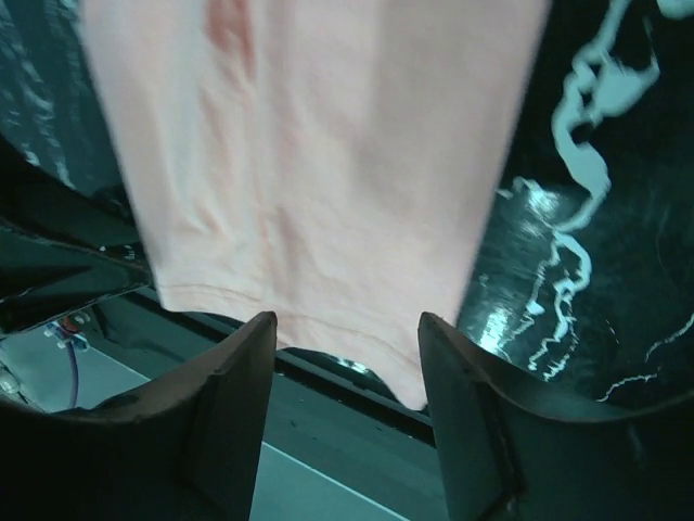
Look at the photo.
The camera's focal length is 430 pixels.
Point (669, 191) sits 14.7 centimeters from the camera.
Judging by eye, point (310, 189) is 21.3 centimeters from the camera.
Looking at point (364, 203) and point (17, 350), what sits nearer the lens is point (364, 203).
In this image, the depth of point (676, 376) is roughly 18.4 centimeters.
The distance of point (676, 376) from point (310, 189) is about 18.7 centimeters.
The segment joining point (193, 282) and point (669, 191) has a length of 27.1 centimeters.
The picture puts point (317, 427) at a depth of 35.2 centimeters.
